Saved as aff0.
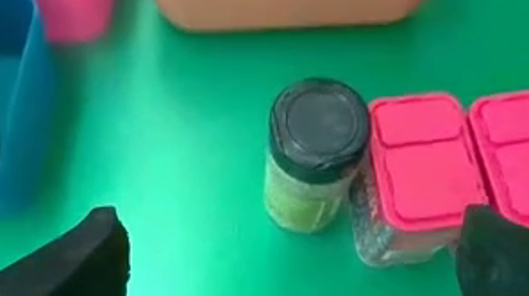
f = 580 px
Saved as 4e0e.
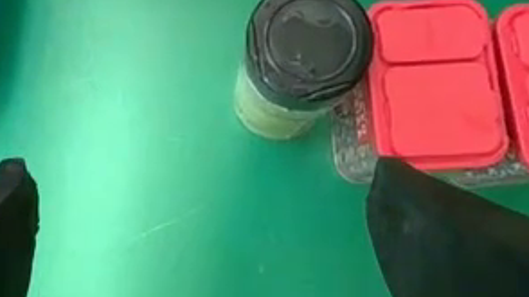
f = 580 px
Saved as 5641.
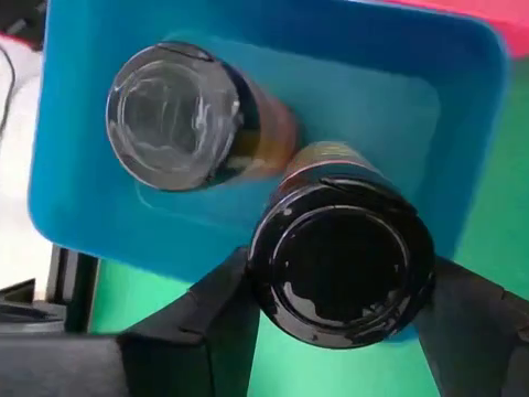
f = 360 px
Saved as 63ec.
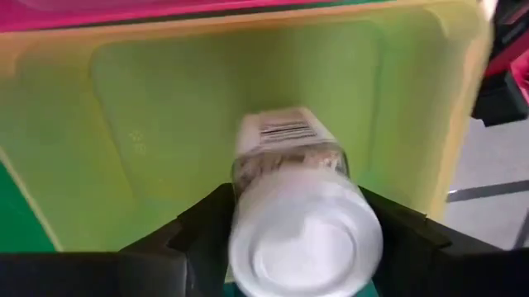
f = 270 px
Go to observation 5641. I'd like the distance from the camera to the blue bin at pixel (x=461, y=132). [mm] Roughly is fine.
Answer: 155
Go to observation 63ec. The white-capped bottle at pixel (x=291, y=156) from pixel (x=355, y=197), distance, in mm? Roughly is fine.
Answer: 25
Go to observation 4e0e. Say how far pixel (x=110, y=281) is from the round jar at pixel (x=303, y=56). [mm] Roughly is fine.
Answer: 165
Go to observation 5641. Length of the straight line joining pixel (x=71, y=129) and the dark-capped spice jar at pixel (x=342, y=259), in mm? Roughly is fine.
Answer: 156
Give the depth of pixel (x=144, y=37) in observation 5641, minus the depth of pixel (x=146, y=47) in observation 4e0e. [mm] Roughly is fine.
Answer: -118
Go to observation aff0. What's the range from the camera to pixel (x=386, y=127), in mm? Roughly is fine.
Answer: 281
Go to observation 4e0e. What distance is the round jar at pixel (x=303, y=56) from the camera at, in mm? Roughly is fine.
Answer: 209
